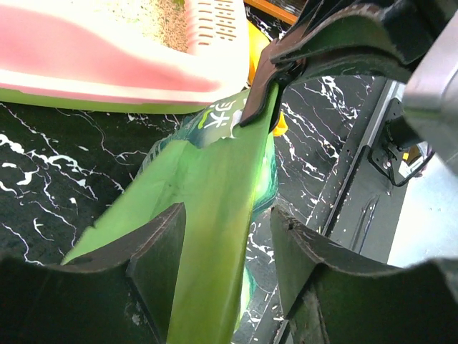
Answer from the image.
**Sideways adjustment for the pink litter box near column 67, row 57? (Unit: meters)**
0.130 m left or so.

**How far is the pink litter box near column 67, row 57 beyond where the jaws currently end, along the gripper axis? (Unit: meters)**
I'd say 0.133 m.

